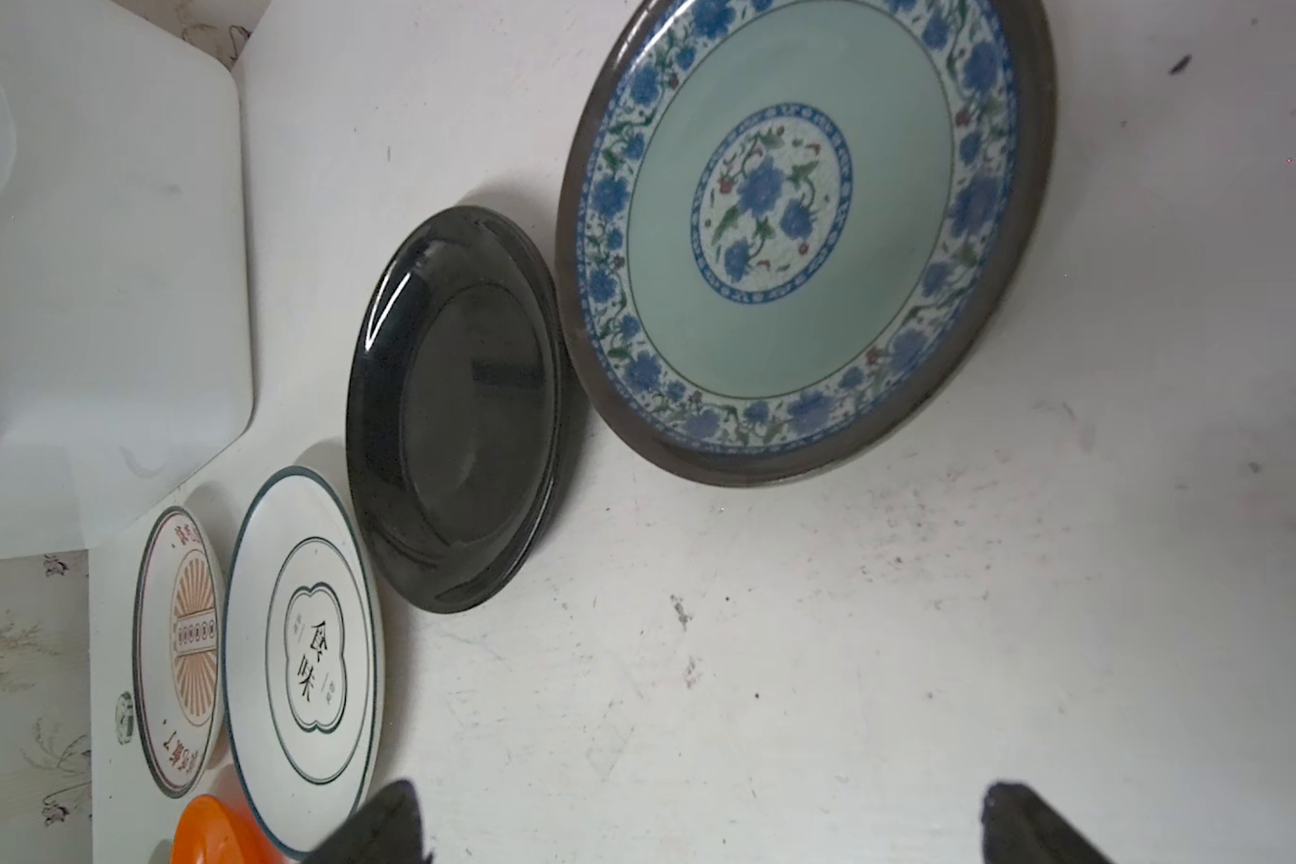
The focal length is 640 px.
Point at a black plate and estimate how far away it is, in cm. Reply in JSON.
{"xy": [459, 376], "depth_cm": 27.3}
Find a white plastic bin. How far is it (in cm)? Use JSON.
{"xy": [57, 388], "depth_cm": 32.4}
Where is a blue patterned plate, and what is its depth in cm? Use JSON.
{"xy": [815, 145], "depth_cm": 18.0}
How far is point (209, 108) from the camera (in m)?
0.426
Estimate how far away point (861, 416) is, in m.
0.158
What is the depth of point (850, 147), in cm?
17.4
